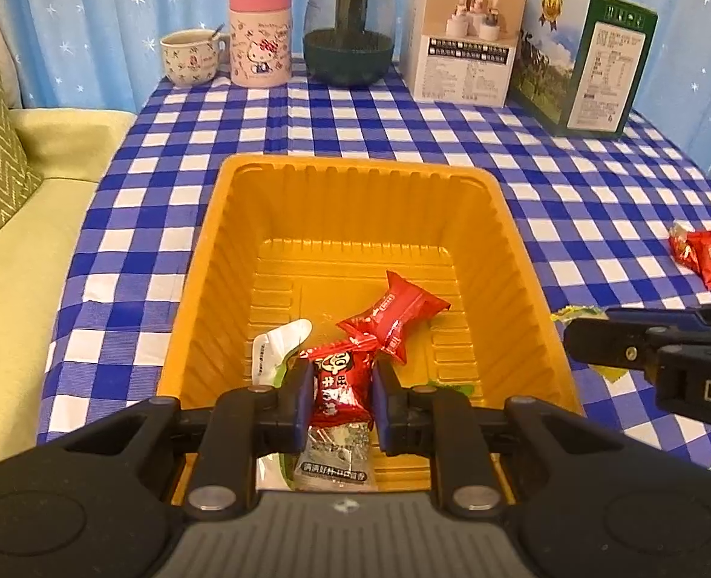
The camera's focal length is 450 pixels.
Tell me how far it is between the orange tray near (212,252) and the green box near (581,58). Give it in cm. Tell me briefly.
The distance is about 48.2 centimetres.
Tell me how far it is between the cup near (188,55) and the pink mug near (261,37). Give it in cm. Tell me briefly.
The distance is about 10.3 centimetres.
Tell me how far it is between the red candy packet near (339,391) and the green-and-white wrapper near (276,345). Give it in cm. Tell me briefly.
The distance is about 14.1 centimetres.
Tell me how far it is between point (273,476) and the white box near (463,37). Give it in cm. Tell me briefly.
The distance is about 53.8 centimetres.
Tell me how far it is between the red snack packet near (397,309) and point (466,423). Give it in cm. Tell me briefly.
The distance is about 20.9 centimetres.
Tell me how far it is between point (627,8) and point (410,151). Give it in cm. Tell me briefly.
The distance is about 34.3 centimetres.
What's the z-distance of the orange tray near (212,252) from the camera (cm)? Tell me briefly.
I'd estimate 26.7 centimetres.
